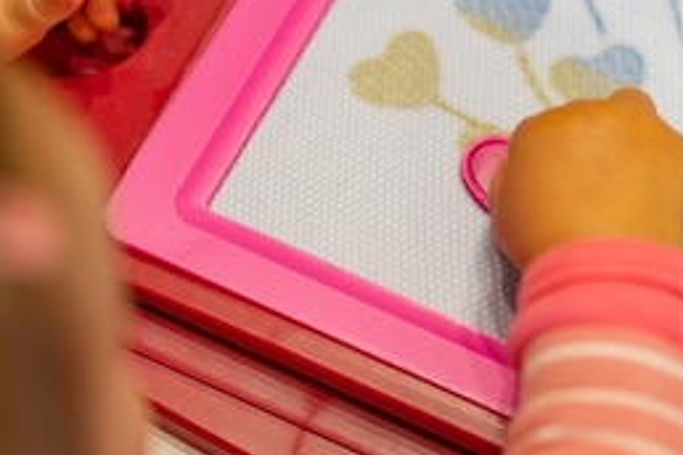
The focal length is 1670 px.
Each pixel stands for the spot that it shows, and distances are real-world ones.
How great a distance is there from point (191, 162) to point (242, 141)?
2 cm

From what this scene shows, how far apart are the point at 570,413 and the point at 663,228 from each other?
7cm

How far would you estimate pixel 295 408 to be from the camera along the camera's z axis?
1.80 ft

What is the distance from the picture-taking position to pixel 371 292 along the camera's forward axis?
55 cm

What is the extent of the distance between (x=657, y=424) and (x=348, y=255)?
15 cm

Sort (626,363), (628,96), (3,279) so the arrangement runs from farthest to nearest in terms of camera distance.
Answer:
(628,96) → (626,363) → (3,279)

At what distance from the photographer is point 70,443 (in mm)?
303

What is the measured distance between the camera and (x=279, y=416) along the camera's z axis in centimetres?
55

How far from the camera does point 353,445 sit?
0.54 m

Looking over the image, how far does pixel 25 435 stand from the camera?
0.96ft

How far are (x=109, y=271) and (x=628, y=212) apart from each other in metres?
0.22

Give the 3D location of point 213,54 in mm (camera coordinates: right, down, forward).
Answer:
(-45, -61, 594)

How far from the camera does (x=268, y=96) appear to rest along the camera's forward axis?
586 millimetres

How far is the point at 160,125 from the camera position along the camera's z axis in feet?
1.92

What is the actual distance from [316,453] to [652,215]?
135mm

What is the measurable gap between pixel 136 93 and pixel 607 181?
0.18 m

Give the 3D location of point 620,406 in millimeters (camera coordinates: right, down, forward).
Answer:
(76, 49, 449)

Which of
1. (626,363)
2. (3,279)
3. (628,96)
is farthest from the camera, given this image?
(628,96)

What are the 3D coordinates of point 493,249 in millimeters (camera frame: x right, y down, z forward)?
(51, 8, 554)

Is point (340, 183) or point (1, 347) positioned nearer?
point (1, 347)

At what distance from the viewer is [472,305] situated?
55 centimetres

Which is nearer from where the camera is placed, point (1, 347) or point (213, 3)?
point (1, 347)

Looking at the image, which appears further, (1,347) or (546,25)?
(546,25)
